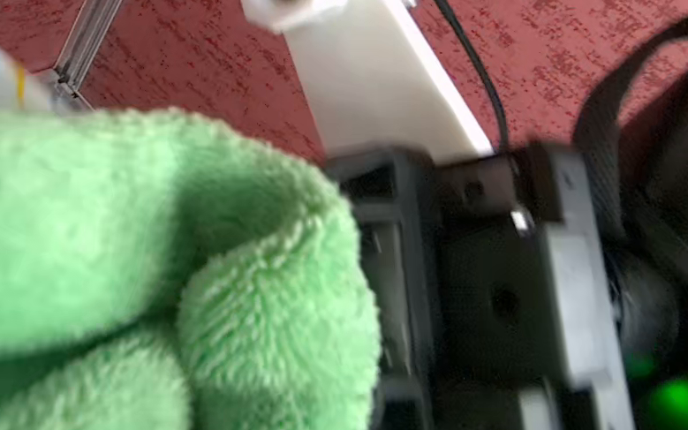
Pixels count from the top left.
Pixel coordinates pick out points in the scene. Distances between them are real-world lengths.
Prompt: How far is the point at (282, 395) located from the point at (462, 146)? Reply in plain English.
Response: 99 millimeters or so.

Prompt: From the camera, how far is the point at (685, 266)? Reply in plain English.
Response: Around 182 millimeters.

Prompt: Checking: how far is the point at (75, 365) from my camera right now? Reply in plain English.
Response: 68 millimeters.

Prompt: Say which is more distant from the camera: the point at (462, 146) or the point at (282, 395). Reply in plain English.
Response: Looks like the point at (462, 146).

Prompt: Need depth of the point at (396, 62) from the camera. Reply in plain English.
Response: Depth: 161 millimeters.

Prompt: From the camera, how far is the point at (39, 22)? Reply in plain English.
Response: Roughly 692 millimeters from the viewpoint.

